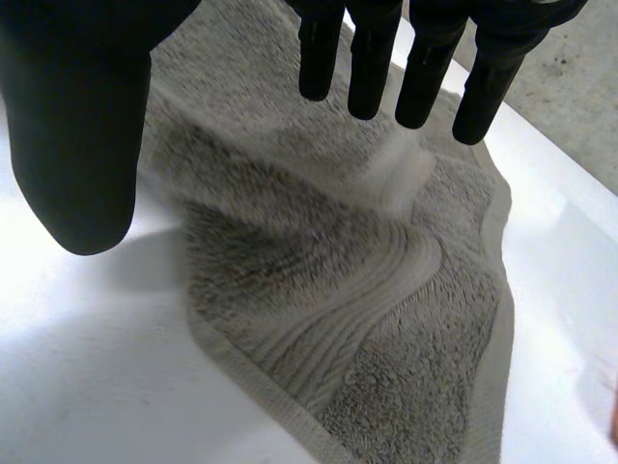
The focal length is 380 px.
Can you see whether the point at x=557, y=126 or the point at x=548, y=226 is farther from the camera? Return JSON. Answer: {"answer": "point at x=557, y=126"}
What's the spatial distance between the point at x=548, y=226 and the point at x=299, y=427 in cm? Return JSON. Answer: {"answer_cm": 27.9}
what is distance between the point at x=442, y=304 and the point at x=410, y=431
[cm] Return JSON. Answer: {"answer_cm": 6.8}
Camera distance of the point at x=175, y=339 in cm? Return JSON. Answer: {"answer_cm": 11.6}
